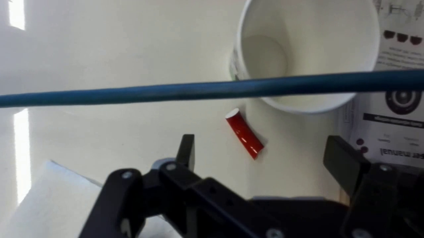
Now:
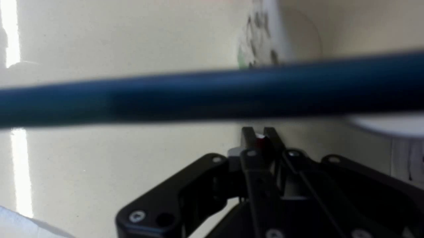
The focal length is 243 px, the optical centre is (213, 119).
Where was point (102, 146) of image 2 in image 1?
[134, 128]
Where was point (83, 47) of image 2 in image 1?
[124, 59]
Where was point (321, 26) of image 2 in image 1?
[286, 48]
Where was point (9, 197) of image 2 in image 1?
[70, 161]
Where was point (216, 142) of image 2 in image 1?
[213, 126]
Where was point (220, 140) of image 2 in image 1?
[216, 126]
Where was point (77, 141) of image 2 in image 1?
[117, 124]
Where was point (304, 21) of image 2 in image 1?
[275, 44]
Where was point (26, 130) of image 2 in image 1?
[84, 115]
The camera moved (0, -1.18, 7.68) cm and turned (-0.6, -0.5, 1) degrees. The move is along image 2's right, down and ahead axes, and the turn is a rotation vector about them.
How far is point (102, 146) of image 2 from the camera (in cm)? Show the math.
In image 1: (134, 128)
Lens distortion: small
Corrected for the turn = (134, 128) rotated by (0.6, 0.5, -1) degrees = (137, 127)
Parallax in x = 137 - 102 = 35 px
Pixels from centre = 137 - 213 = -76 px
Depth = (focal length * move right - pixels from centre * move ahead) / parallax = (243 * 0 - (-76) * 7.68) / 35 = (0 - (-583.68)) / 35 = 583.68 / 35 = 16.7 cm
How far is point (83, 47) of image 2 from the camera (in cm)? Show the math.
In image 1: (124, 59)
Lens distortion: small
Corrected for the turn = (124, 59) rotated by (0.6, 0.5, -1) degrees = (125, 58)
Parallax in x = 125 - 83 = 42 px
Pixels from centre = 125 - 213 = -88 px
Depth = (focal length * move right - pixels from centre * move ahead) / parallax = (243 * 0 - (-88) * 7.68) / 42 = (0 - (-675.84)) / 42 = 675.84 / 42 = 16.1 cm
